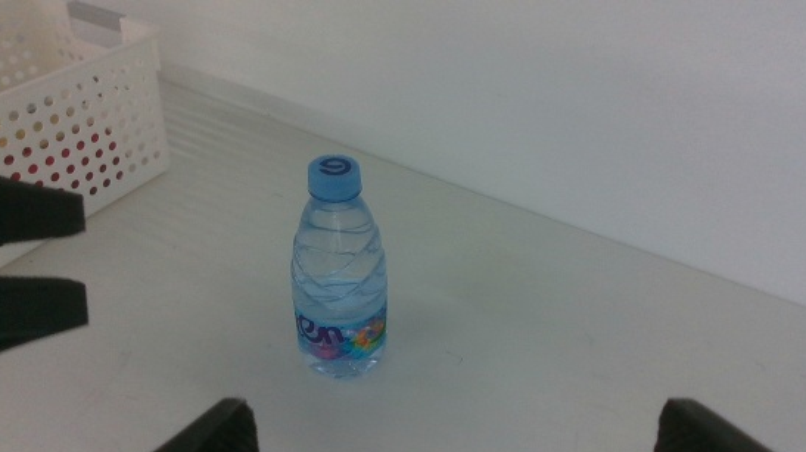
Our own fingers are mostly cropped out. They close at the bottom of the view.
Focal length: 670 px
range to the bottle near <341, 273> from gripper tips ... 308 mm
